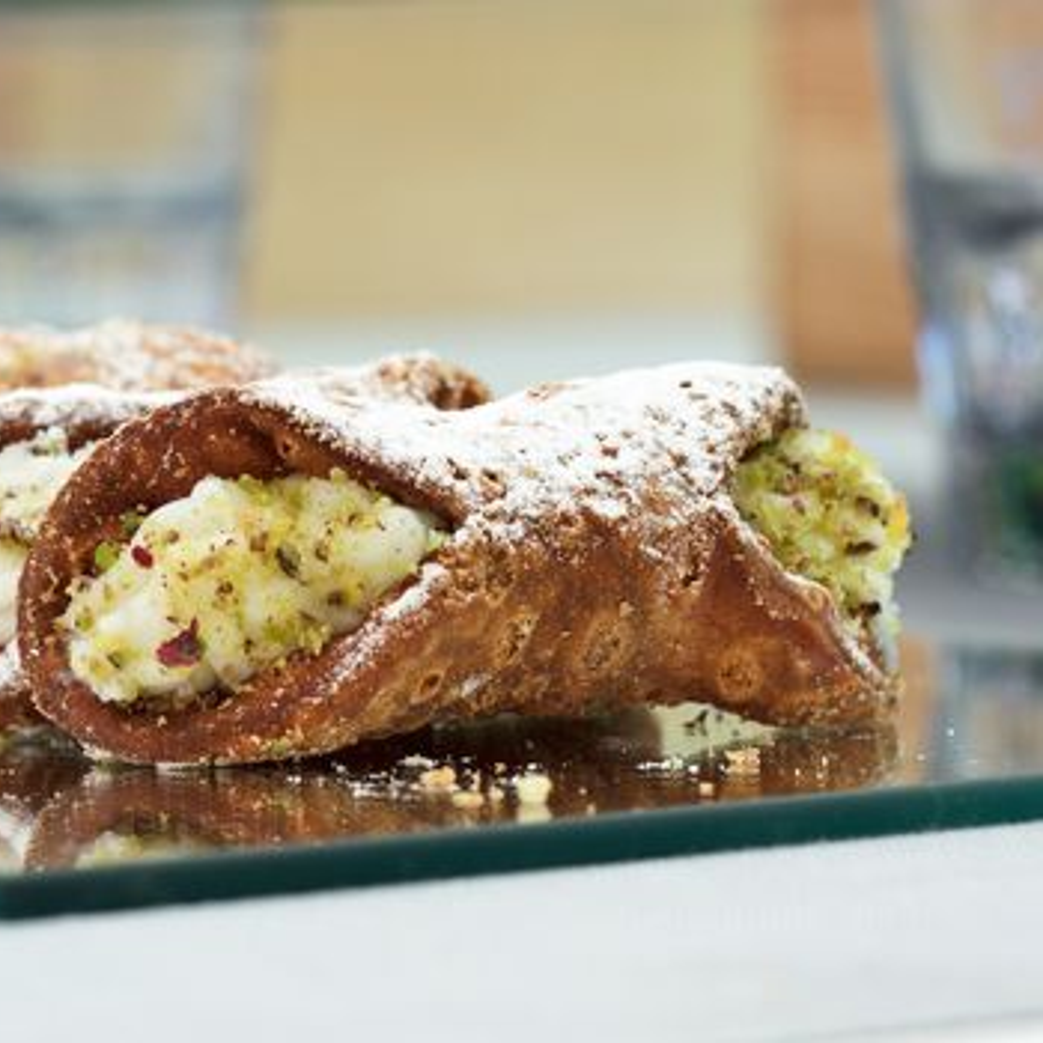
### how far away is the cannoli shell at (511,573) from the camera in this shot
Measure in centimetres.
64.9 cm

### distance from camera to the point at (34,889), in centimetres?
58.0 cm

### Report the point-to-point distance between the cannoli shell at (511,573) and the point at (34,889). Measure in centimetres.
9.7 cm

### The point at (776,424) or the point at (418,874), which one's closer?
The point at (418,874)

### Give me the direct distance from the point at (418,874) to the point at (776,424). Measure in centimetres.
12.3 cm

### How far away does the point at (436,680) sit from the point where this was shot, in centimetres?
65.2 cm

